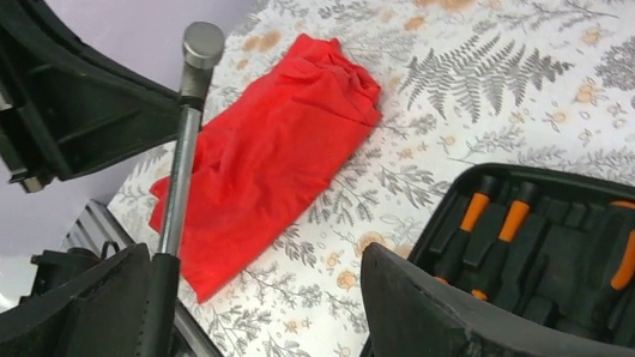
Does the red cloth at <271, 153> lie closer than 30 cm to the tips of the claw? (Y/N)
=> N
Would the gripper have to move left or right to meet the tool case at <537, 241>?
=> right
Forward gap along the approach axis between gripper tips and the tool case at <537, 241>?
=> 0.106 m
